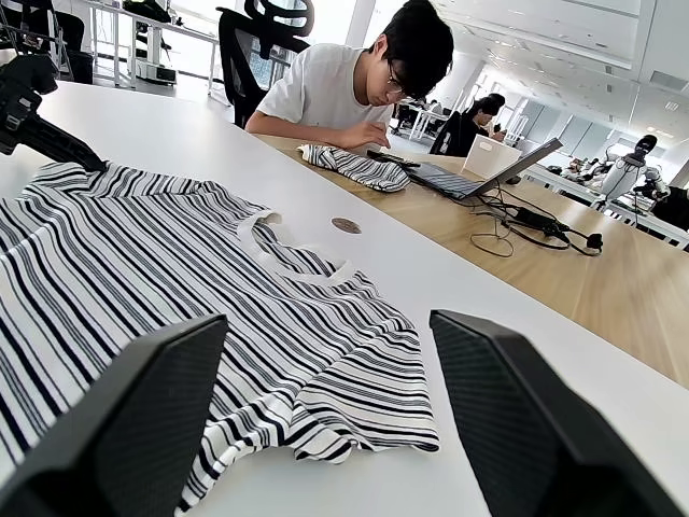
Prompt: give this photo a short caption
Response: robot grippers at work in a bright office

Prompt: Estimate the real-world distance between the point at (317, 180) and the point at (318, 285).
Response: 34.3 cm

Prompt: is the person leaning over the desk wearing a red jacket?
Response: no, they're wearing a white t-shirt.

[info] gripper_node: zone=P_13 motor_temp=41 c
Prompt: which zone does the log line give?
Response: the log line gives the zone as P_13.

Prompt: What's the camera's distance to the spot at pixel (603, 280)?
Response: 59.0 cm

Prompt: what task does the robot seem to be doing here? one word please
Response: folding

